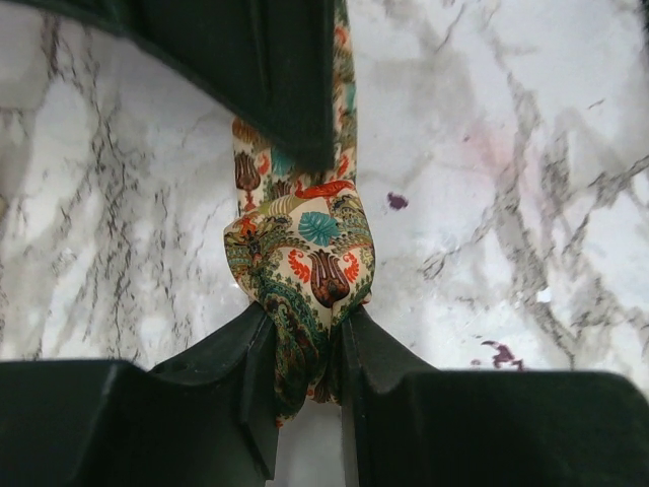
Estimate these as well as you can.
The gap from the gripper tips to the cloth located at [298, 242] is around 3.8 cm.
